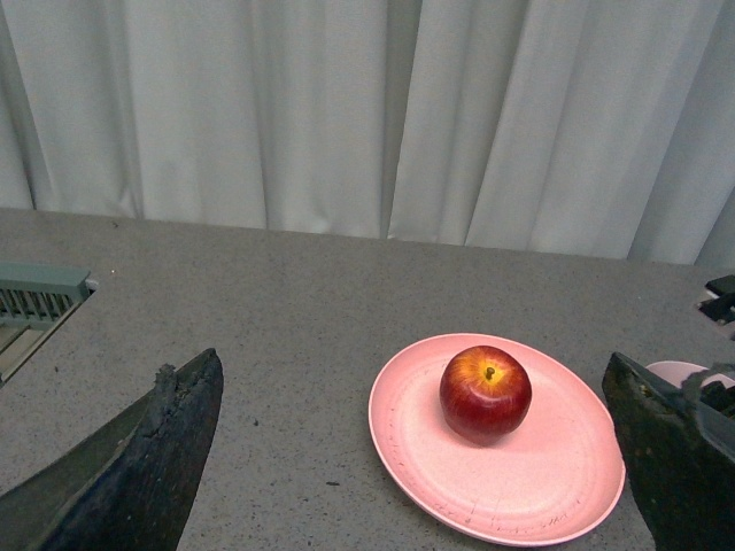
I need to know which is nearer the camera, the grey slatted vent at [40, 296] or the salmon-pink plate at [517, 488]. Going with the salmon-pink plate.
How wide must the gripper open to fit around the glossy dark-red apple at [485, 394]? I'd say 7.8 centimetres.
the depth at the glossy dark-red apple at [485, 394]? Roughly 38.1 centimetres.
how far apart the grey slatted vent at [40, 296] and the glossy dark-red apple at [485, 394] Estimated: 58.3 centimetres.
